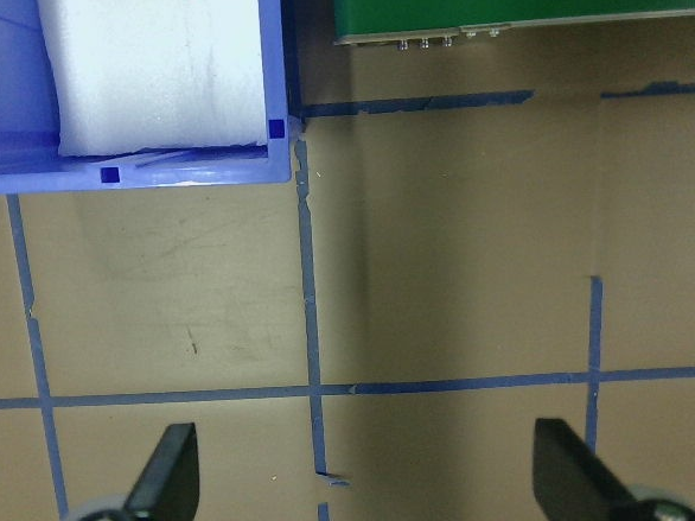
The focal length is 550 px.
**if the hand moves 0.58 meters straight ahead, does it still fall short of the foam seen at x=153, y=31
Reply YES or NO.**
NO.

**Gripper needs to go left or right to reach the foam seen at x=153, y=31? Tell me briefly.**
Left, as far as I can tell.

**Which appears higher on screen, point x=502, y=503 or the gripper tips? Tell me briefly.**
The gripper tips are higher in the picture.

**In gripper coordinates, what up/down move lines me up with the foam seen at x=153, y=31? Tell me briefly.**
It's 0.178 meters up.

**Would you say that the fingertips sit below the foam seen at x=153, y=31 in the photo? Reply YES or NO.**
YES.

